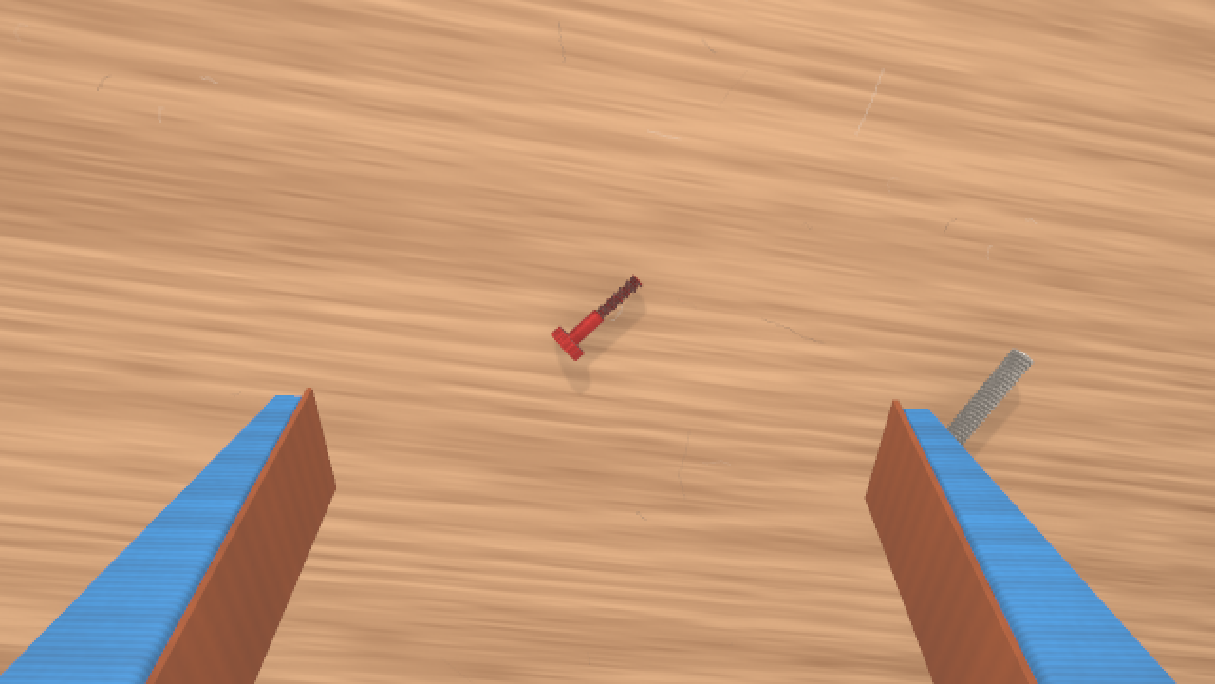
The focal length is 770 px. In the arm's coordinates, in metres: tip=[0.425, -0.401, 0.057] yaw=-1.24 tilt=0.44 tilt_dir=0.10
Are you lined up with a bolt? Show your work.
Bolt: at (593, 320)
Where the gripper would land: (569, 348)
Error right in the image ≈ 0.005 m
Error up in the image ≈ 0.005 m
Image right, in the arm's axes = (cos(yaw), sin(yaw)) = (cos(-1.24), sin(-1.24)) = (0.325, -0.946)
Image up, in the arm's axes = (-sin(yaw), cos(yaw)) = (0.946, 0.325)
Move = error right × image right + error up × image up = 0.005 × (0.325, -0.946) + 0.005 × (0.946, 0.325) = (0.006, -0.003) m
New position = tip + move = (0.425, -0.401) + (0.006, -0.003) = (0.431, -0.404) m
Distance to move = √(0.006² + (-0.003)²) = 0.007 m
Lined up (within 0.02 m)? 0.007 < 0.02, so yes
